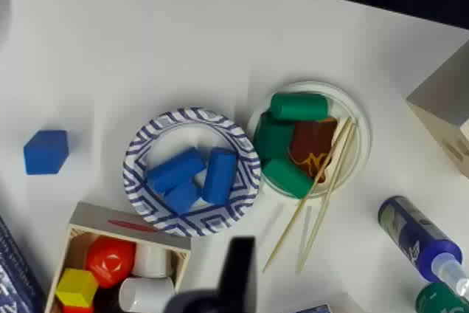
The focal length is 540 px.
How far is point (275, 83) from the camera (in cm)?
61.9
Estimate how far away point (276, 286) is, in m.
0.712
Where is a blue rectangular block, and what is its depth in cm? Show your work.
Location: (168, 174)
Endpoints: (151, 186), (202, 158)
Size in the image = sqrt((202 - 151)^2 + (186 - 158)^2) = 58 px
True size ≈ 6.5 cm
Depth = focal length * true size / size in the image = 540 * 6.5 / 58 = 60.5 cm
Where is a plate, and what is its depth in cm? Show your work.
Location: (192, 126)
Endpoints: (131, 202), (251, 142)
Size in the image = sqrt((251 - 131)^2 + (202 - 142)^2) = 134 px
True size ≈ 15.0 cm
Depth = focal length * true size / size in the image = 540 * 15.0 / 134 = 60.4 cm
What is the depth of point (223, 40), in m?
0.593
